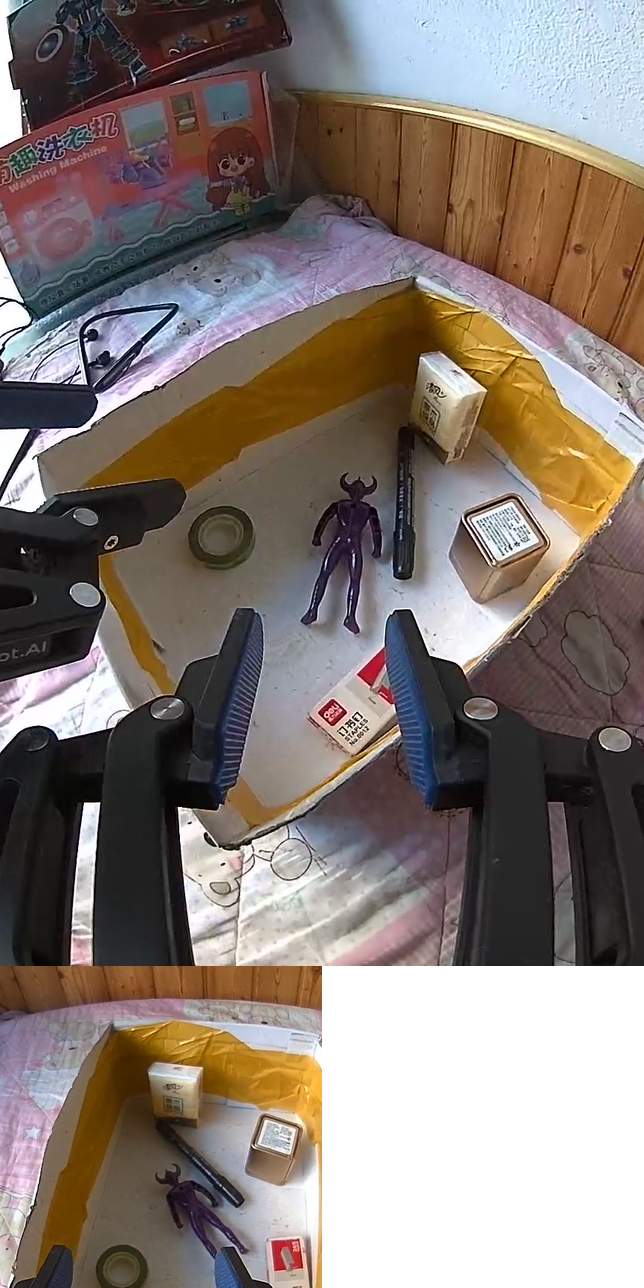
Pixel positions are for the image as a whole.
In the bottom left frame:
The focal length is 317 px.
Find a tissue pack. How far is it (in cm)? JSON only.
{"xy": [175, 1092], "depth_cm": 32.5}
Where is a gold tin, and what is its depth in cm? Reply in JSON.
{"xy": [273, 1147], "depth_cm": 28.1}
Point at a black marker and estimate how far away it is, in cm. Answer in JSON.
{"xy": [199, 1164], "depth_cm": 32.4}
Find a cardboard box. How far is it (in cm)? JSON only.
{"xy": [63, 1147], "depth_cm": 24.8}
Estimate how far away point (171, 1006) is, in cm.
51.1
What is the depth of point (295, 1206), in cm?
29.7
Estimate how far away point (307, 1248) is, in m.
0.267
